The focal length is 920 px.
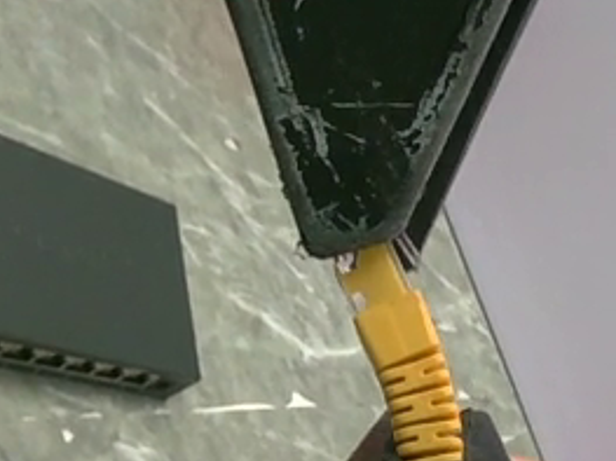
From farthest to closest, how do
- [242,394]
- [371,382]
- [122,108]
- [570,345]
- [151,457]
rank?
[570,345]
[371,382]
[122,108]
[242,394]
[151,457]

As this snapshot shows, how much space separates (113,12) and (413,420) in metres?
0.510

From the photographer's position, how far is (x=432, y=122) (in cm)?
11.6

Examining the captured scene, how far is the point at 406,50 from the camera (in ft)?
0.381

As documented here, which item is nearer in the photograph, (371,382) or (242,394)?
(242,394)

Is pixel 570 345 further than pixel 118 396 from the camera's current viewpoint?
Yes

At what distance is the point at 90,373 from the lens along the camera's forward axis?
415 mm

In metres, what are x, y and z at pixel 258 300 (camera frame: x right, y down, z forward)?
(-0.027, 0.042, 0.553)

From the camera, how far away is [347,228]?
0.382ft

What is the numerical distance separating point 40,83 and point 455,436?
0.431 metres

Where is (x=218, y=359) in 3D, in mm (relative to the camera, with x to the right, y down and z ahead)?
(-46, 69, 500)

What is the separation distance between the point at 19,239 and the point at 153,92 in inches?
7.54

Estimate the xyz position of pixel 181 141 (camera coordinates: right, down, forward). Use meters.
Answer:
(-0.072, -0.051, 0.572)

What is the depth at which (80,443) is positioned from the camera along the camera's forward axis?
407 mm

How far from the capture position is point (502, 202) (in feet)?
2.667

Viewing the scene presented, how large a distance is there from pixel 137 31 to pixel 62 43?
69 millimetres

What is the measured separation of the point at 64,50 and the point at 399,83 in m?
0.448

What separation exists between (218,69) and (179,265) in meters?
0.214

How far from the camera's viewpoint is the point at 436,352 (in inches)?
4.58

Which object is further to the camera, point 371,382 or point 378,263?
point 371,382

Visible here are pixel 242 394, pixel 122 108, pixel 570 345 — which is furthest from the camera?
pixel 570 345

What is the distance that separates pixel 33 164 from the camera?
17.08 inches

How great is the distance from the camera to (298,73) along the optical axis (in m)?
0.117
